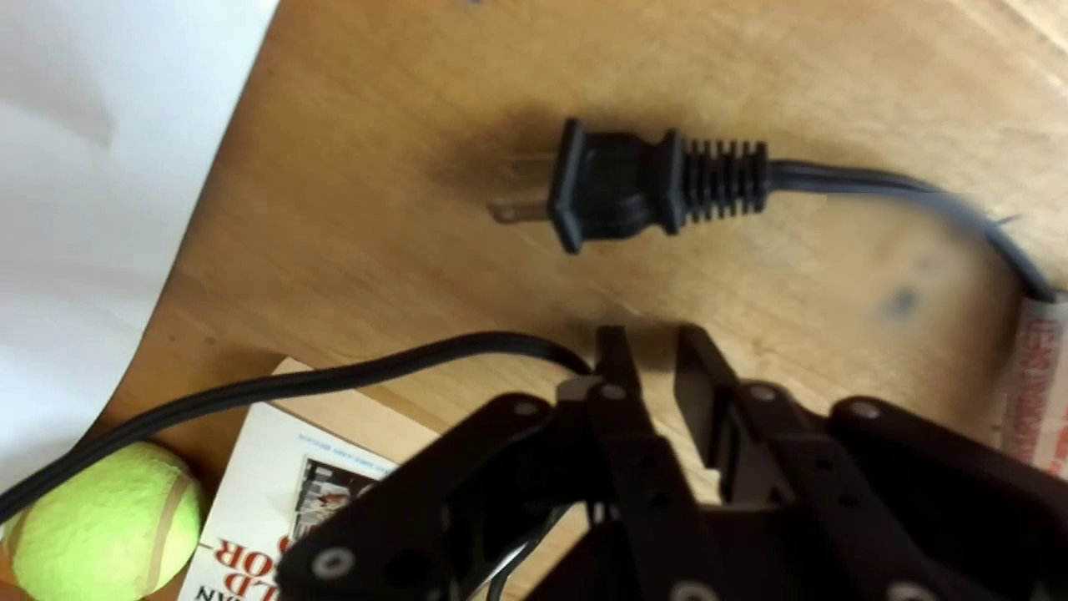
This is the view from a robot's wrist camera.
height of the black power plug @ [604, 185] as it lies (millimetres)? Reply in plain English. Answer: It's 26 mm tall.
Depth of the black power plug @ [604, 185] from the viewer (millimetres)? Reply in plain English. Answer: The depth is 126 mm.
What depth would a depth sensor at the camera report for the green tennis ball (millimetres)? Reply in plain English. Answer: 220 mm, roughly.
